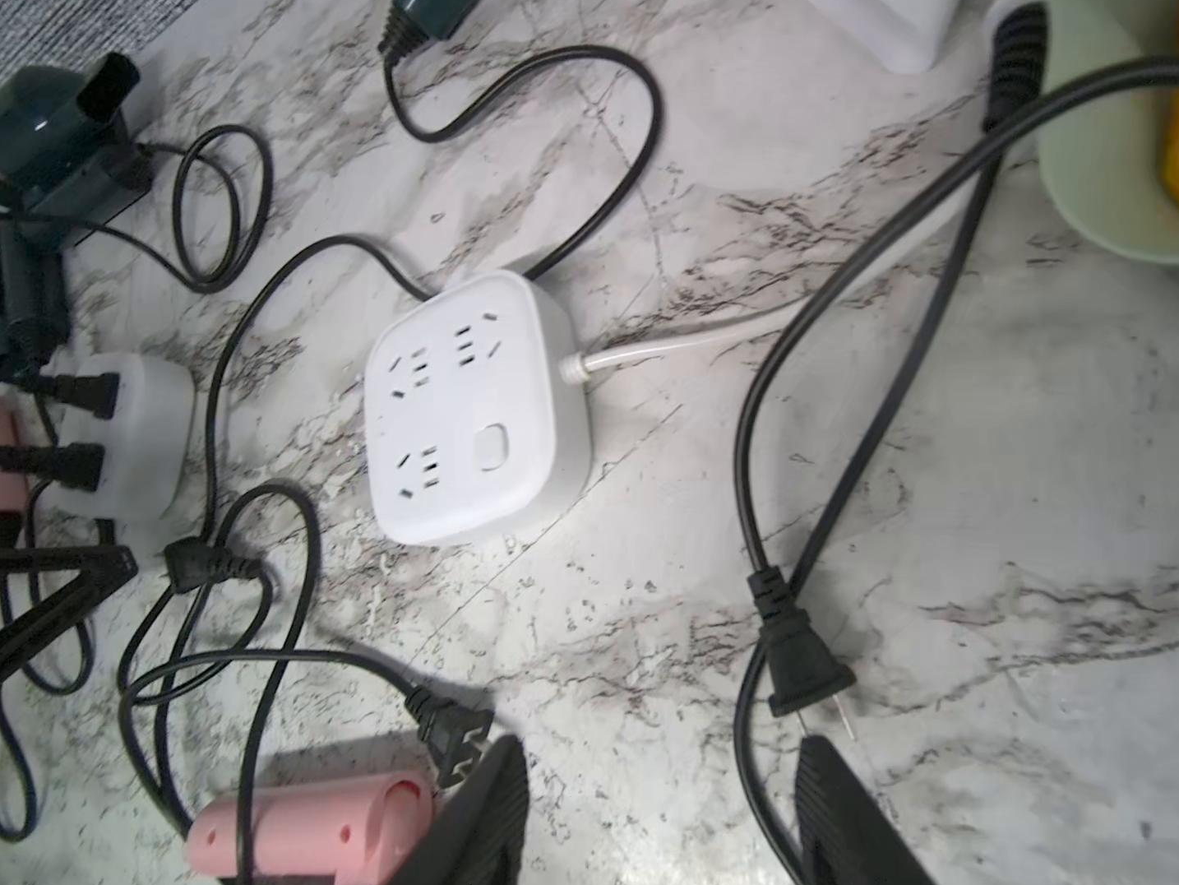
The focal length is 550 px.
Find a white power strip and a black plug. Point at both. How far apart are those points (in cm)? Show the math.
White power strip: pixel (478, 421), depth ≈ 22.3 cm
Black plug: pixel (198, 562), depth ≈ 30.5 cm
Gap across the image ≈ 19.4 cm
Depth gap = 30.5 - 22.3 = 8.2 cm
Total distance = sqrt(gap across the image^2 + depth gap^2) = sqrt(19.4^2 + 8.2^2) = 21.1 cm
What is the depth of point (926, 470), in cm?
18.1
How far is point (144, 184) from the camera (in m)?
0.430
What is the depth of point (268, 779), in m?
0.288
